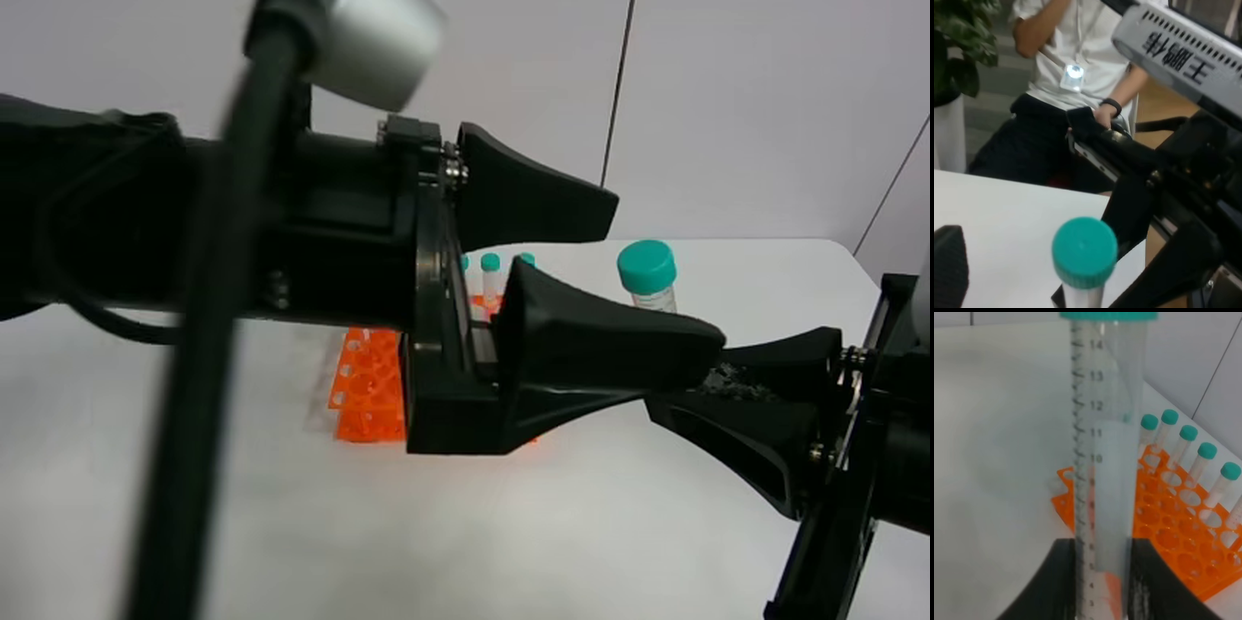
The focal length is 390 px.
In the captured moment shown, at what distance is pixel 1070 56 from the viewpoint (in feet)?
3.336

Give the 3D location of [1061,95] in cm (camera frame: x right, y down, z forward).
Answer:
(-6.8, -15.2, 102.3)

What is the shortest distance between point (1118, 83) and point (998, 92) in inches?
43.76

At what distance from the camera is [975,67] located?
116.4 cm

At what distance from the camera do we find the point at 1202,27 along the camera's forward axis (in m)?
0.165

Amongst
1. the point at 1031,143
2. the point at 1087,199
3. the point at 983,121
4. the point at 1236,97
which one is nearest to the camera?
the point at 1236,97

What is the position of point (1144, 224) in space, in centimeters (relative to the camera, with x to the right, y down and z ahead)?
(3.1, 3.9, 21.1)

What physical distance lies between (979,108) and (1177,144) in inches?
69.19

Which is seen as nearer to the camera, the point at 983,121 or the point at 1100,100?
the point at 1100,100

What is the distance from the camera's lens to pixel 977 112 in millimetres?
1833

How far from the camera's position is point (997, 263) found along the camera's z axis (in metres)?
0.532

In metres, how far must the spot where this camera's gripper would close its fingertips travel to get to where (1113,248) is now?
0.002

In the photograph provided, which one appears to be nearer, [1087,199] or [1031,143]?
[1087,199]

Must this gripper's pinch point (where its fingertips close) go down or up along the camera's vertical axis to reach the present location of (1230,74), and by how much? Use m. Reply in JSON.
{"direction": "up", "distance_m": 0.063}

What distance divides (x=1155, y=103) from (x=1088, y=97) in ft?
4.289

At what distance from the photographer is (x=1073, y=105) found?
101.3 cm

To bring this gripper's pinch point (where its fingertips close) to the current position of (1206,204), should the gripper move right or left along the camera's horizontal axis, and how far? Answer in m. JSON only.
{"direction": "right", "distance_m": 0.049}

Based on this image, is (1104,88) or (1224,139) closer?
(1224,139)

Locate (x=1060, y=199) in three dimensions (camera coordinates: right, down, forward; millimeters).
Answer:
(-47, 77, 652)

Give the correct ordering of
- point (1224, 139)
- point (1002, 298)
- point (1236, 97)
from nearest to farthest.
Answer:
point (1236, 97)
point (1224, 139)
point (1002, 298)

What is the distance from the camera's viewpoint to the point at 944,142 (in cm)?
122.7

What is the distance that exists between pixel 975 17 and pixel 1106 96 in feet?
1.309

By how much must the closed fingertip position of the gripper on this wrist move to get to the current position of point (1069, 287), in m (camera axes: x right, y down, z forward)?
(-0.015, 0.012, 0.004)

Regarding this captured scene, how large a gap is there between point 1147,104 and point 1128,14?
6.926 feet

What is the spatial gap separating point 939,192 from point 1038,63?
503mm

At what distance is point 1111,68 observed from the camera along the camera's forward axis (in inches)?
40.07

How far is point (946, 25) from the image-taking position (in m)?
0.999
